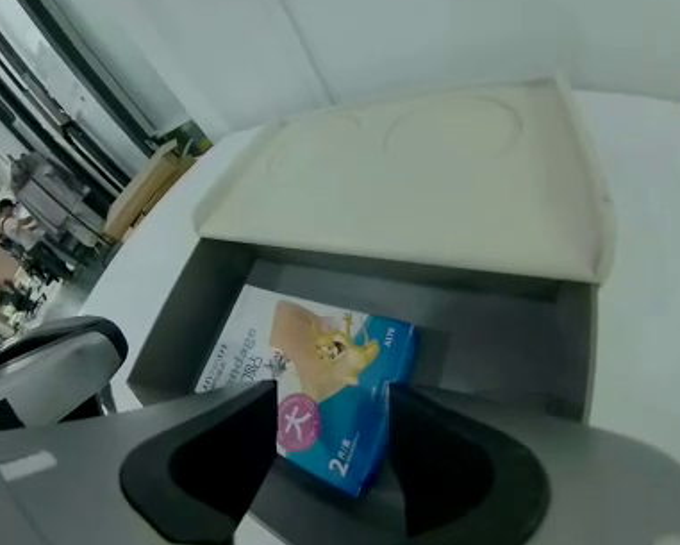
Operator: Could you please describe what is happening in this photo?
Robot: A gripper with two dark fingers is reaching over an open box that is dark inside and has a pale lid. In the box lies a blue and white package with a yellow cartoon animal on it. A cluttered room is visible in the background on the left.
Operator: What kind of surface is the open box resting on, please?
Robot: The open box is resting on a smooth white surface.
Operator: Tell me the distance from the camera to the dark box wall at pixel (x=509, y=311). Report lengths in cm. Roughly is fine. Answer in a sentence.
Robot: The distance between the camera and the dark box wall at pixel (x=509, y=311) comes out to 13 cm.
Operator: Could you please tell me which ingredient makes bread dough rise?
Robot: Usually yeast.
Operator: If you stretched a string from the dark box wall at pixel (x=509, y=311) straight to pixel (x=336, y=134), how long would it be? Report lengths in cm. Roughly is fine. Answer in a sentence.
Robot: The Euclidean distance from the dark box wall at pixel (x=509, y=311) to pixel (x=336, y=134) measures 16 cm.
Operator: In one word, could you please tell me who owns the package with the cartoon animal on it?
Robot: Unknown
